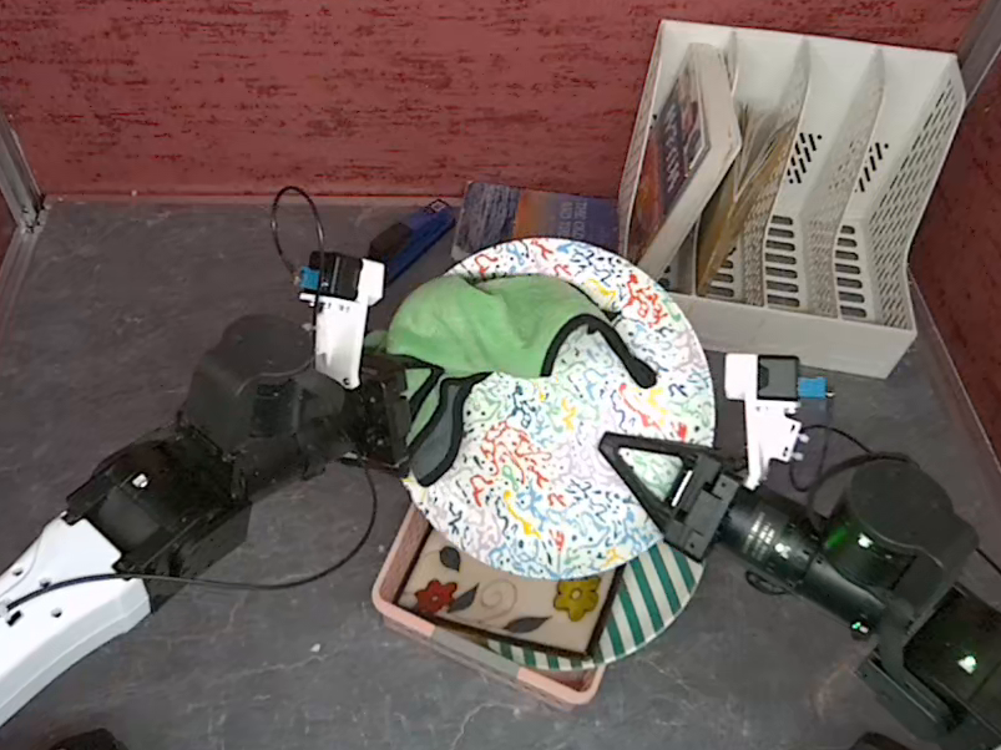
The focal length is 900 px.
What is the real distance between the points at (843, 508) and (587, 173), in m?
0.77
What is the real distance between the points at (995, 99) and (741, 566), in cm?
76.7
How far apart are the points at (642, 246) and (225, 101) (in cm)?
55.1
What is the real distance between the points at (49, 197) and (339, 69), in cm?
46.9
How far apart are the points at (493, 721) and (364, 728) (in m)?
0.12
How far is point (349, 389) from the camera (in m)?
0.62
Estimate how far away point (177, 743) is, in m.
0.81
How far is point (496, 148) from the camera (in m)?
1.20
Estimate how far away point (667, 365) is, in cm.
65.2
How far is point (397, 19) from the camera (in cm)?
104.6
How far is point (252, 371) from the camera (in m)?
0.51
